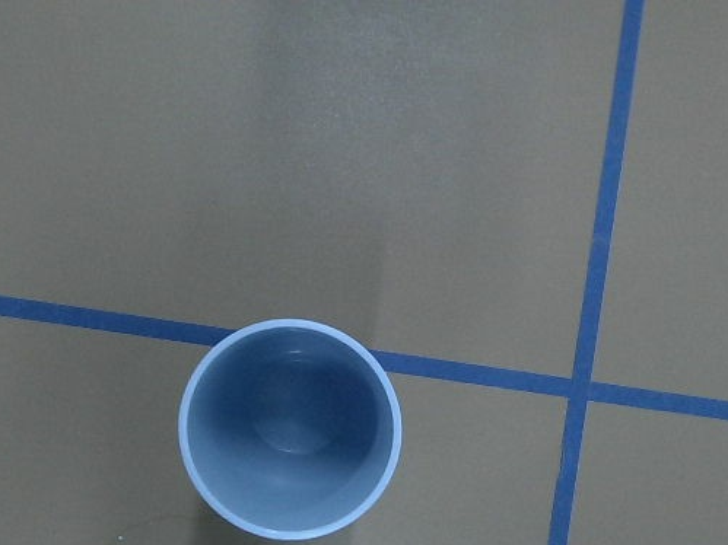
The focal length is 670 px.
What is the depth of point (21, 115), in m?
0.340
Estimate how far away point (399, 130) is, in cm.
34.7
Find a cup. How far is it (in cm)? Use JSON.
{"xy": [289, 416], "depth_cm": 34.4}
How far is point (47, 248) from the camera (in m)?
0.340
